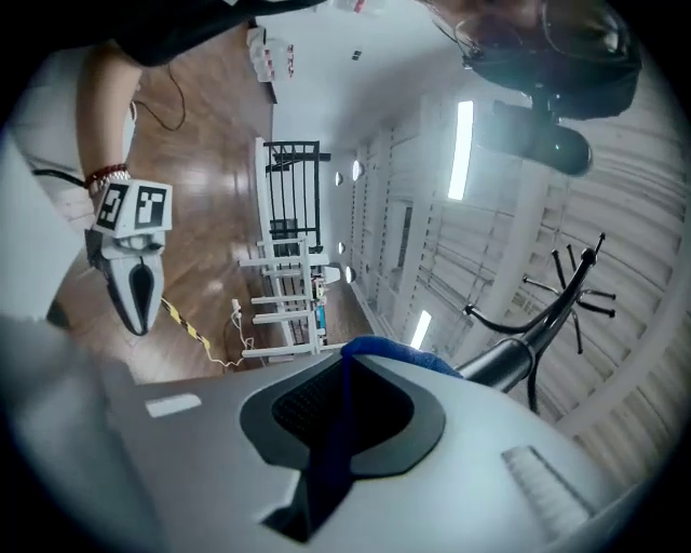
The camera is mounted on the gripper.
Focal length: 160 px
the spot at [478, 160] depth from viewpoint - 161.1 cm
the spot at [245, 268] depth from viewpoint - 172.5 cm
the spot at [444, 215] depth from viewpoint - 247.0 cm
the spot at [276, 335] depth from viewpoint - 282.9 cm
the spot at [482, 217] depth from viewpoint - 178.1 cm
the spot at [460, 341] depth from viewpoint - 226.8 cm
